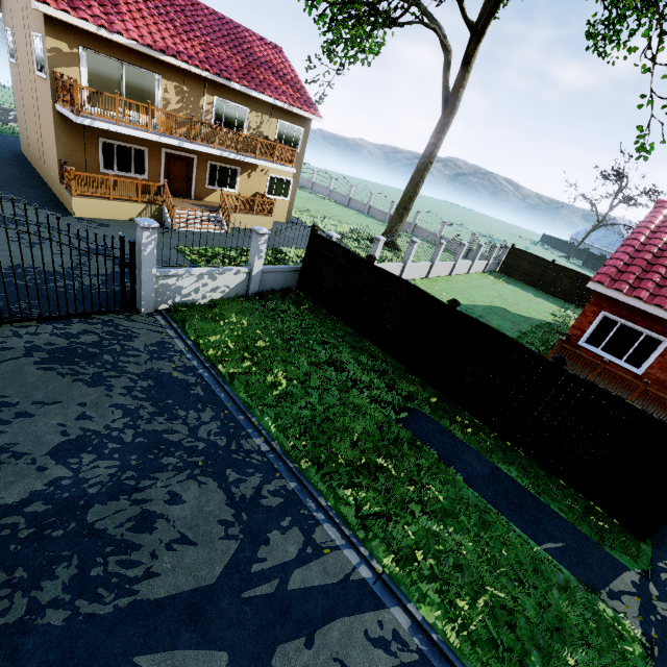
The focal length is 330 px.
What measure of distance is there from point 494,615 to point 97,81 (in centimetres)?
2693

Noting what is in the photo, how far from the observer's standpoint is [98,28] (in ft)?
40.9

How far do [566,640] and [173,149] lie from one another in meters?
21.4

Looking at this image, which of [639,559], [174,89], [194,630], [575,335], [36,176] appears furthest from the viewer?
[36,176]

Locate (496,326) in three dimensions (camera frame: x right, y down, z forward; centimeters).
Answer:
(792, -33, 1620)

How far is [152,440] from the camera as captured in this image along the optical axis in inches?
234

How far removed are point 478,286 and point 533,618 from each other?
20248mm

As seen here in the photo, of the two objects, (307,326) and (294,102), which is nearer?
(307,326)

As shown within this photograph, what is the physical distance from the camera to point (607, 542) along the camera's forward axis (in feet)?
22.0

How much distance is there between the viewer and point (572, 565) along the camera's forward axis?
6.04 meters

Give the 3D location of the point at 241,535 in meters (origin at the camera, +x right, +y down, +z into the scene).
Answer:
(-1.38, 3.03, 5.01)

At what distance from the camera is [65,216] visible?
13.5m

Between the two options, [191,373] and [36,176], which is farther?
[36,176]

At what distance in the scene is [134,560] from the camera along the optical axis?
437 centimetres

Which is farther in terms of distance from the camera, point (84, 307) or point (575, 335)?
point (575, 335)

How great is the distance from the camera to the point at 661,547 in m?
6.92

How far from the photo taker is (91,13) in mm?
12469

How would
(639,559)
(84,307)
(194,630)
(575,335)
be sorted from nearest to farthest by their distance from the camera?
(194,630) < (639,559) < (84,307) < (575,335)

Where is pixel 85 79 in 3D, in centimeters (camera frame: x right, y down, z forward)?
(-996, -1021, 1341)

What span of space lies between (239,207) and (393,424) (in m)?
15.6

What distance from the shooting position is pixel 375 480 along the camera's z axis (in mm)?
6453

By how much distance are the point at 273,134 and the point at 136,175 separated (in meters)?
8.16

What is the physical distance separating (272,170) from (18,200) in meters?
12.6
